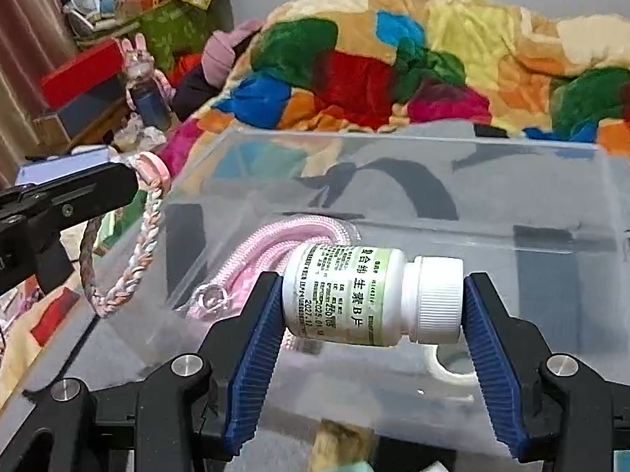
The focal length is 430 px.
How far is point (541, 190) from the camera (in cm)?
24.9
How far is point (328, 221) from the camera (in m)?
0.272
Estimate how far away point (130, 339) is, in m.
0.213
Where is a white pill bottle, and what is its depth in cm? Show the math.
Position in the image: (350, 295)
Edge pixels: (283, 291), (462, 301)
Size in the image = sqrt((462 - 283)^2 + (301 - 291)^2) = 179 px
True size ≈ 4.8 cm
Depth = focal length * true size / size in the image = 430 * 4.8 / 179 = 11.5 cm
